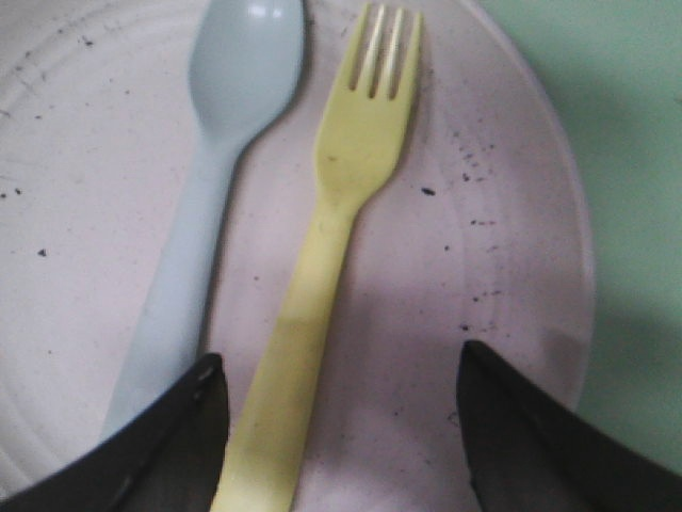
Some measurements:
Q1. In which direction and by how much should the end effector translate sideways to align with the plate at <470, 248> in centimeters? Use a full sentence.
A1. The horizontal offset in the image from the tool tip to the plate at <470, 248> is 4 centimetres right.

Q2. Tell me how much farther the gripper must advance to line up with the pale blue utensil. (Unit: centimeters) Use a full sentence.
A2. The axial distance from the jaws to the pale blue utensil is 7 centimetres.

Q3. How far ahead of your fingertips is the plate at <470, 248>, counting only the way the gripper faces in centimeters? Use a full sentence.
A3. Measured along the approach axis, the fingertips are short of the plate at <470, 248> by 5 centimetres.

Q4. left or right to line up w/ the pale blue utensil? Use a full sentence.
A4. To bring the tool in line with the pale blue utensil, nudge it left.

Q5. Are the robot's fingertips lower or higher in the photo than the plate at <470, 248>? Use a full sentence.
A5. In the photo, the robot's fingertips appear lower than the plate at <470, 248>.

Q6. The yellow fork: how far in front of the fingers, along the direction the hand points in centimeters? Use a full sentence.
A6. Projected onto the approach axis, the distance from the fingertips to the yellow fork comes to 6 centimetres.

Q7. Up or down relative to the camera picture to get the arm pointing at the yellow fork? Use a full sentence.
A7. In the wrist camera frame, the gripper points at the yellow fork by going up.

